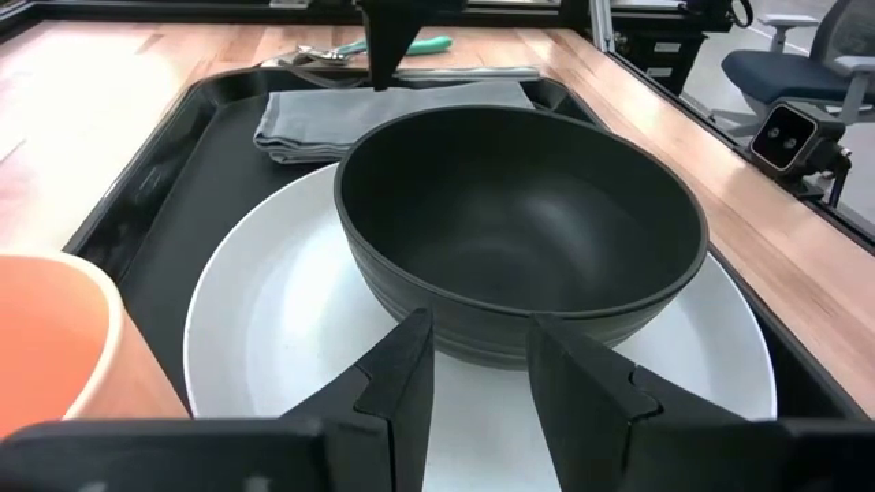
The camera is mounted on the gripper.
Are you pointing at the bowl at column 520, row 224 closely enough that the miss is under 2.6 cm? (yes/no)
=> no
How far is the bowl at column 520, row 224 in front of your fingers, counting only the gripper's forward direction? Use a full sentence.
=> Ignoring sideways offset, the bowl at column 520, row 224 is ahead of the fingertips along the gripper's axis by 14.0 cm.
